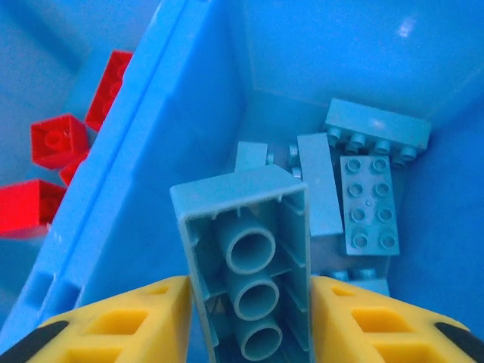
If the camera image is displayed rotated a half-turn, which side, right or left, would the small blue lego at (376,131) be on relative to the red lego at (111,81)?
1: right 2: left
2: left
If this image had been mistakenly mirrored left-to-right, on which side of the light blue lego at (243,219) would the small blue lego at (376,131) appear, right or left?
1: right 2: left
2: left
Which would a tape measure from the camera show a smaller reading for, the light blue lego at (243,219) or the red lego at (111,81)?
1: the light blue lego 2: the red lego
1: the light blue lego
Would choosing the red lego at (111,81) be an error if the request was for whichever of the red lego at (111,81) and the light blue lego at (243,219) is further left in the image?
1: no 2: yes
1: no
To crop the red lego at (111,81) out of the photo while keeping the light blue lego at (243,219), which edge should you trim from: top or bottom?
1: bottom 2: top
2: top
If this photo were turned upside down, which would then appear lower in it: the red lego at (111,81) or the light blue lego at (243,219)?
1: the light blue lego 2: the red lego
2: the red lego
